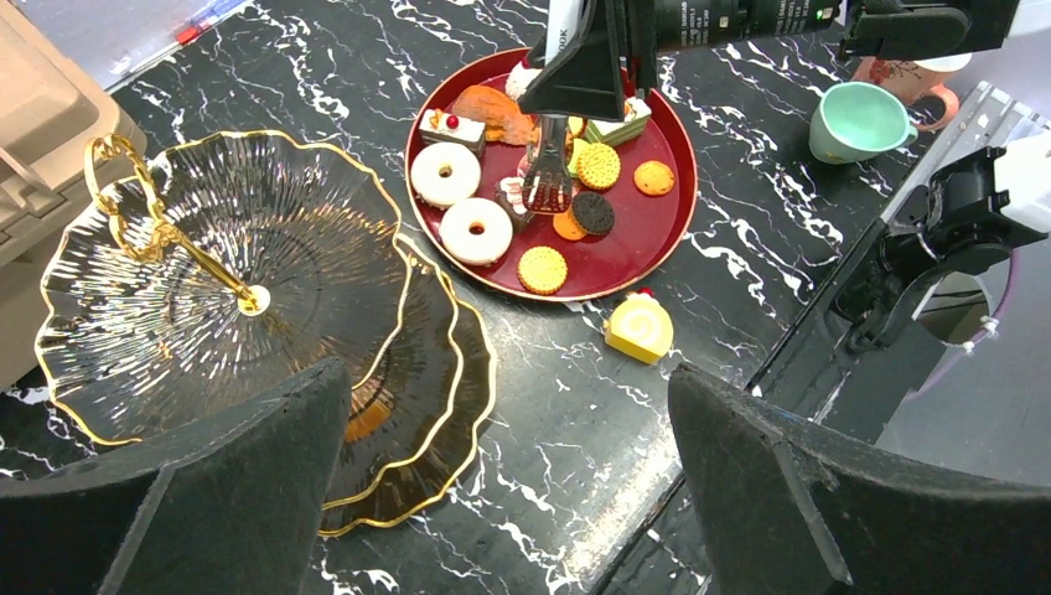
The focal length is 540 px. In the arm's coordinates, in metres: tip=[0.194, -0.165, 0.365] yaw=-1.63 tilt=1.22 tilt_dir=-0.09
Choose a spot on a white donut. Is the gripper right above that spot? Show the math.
White donut: at (446, 167)
Spot straight below the gripper: (478, 454)
Offset right in the picture ≈ -0.039 m
Offset up in the picture ≈ 0.276 m
Picture right, in the arm's axes = (cos(yaw), sin(yaw)) = (cos(-1.63), sin(-1.63)) = (-0.059, -0.998)
Picture up, in the arm's axes = (-sin(yaw), cos(yaw)) = (0.998, -0.059)
Move = offset right × picture right + offset up × picture up = -0.039 × (-0.059, -0.998) + 0.276 × (0.998, -0.059) = (0.278, 0.023) m
Target = tip + move = (0.194, -0.165) + (0.278, 0.023) = (0.472, -0.142) m
Distance to move = √(0.278² + 0.023²) = 0.279 m
Lined up (within 0.02 m)? 0.279 ≥ 0.02, so no
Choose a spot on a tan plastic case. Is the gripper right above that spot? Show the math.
Tan plastic case: at (60, 110)
Spot straight below the gripper: (478, 454)
Offset right in the picture ≈ -0.273 m
Offset up in the picture ≈ 0.192 m
Picture right, in the arm's axes = (cos(yaw), sin(yaw)) = (cos(-1.63), sin(-1.63)) = (-0.059, -0.998)
Picture up, in the arm's axes = (-sin(yaw), cos(yaw)) = (0.998, -0.059)
Move = offset right × picture right + offset up × picture up = -0.273 × (-0.059, -0.998) + 0.192 × (0.998, -0.059) = (0.208, 0.261) m
Target = tip + move = (0.194, -0.165) + (0.208, 0.261) = (0.402, 0.096) m
Distance to move = √(0.208² + 0.261²) = 0.334 m
Lined up (within 0.02 m)? 0.334 ≥ 0.02, so no
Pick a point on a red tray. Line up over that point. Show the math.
Red tray: at (611, 260)
Spot straight below the gripper: (478, 454)
Offset right in the picture ≈ 0.131 m
Offset up in the picture ≈ 0.190 m
Picture right, in the arm's axes = (cos(yaw), sin(yaw)) = (cos(-1.63), sin(-1.63)) = (-0.059, -0.998)
Picture up, in the arm's axes = (-sin(yaw), cos(yaw)) = (0.998, -0.059)
Move = offset right × picture right + offset up × picture up = 0.131 × (-0.059, -0.998) + 0.190 × (0.998, -0.059) = (0.182, -0.142) m
Target = tip + move = (0.194, -0.165) + (0.182, -0.142) = (0.376, -0.307) m
Distance to move = √(0.182² + (-0.142)²) = 0.231 m
Lined up to begin with (within 0.02 m)? 0.231 ≥ 0.02, so no
